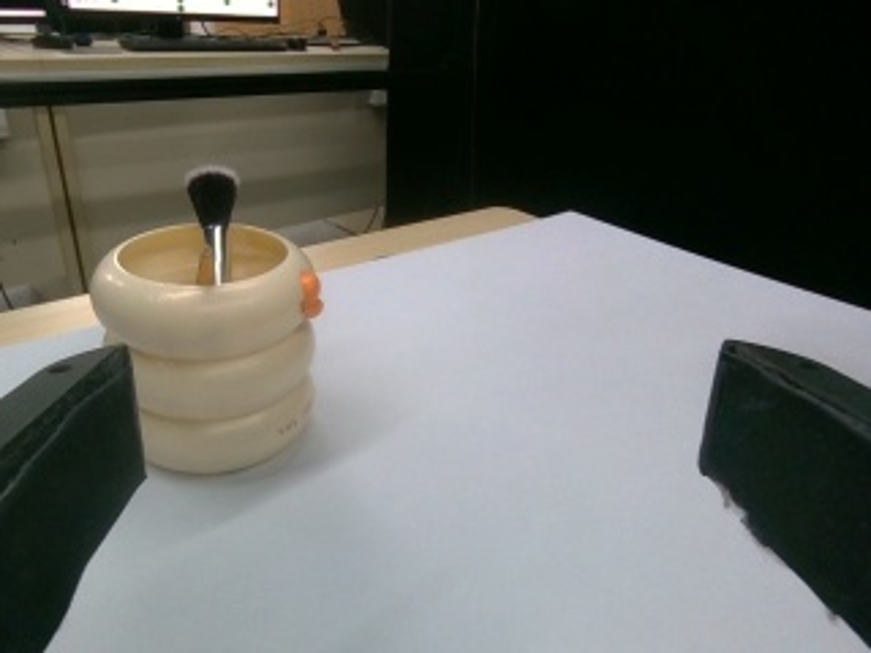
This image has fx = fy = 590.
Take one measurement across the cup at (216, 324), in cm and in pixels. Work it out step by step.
Actual size ≈ 12.6 cm
Edges: (182, 226), (263, 457)
Size in pixels = sqrt((263 - 182)^2 + (457 - 226)^2) = 245 px
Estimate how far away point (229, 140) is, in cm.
160.4
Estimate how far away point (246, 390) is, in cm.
26.7
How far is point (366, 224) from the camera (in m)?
2.156
